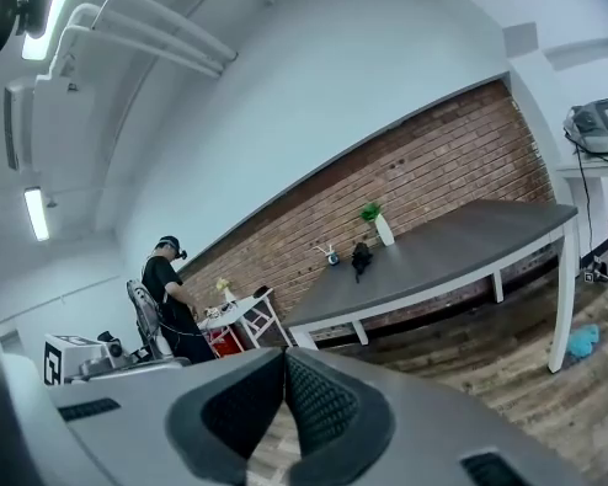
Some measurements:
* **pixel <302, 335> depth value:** 0.77 m.
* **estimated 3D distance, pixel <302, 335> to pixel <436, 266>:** 0.60 m.
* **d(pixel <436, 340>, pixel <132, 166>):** 3.94 m.
